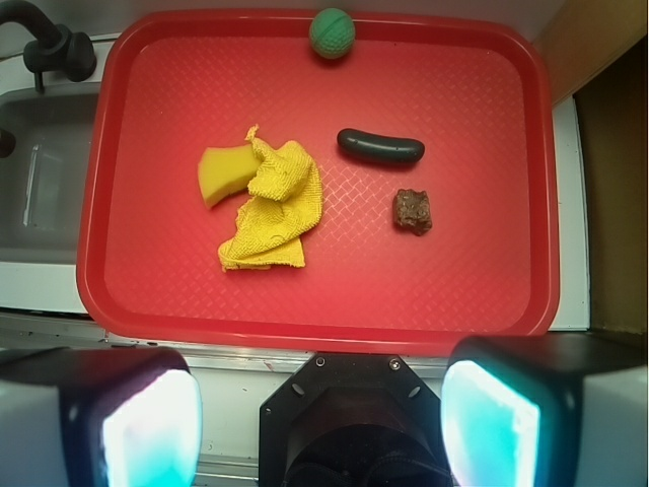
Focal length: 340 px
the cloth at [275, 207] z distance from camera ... 26.1 centimeters
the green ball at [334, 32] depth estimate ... 27.8 centimeters
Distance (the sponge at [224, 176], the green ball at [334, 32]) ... 15.4 centimeters
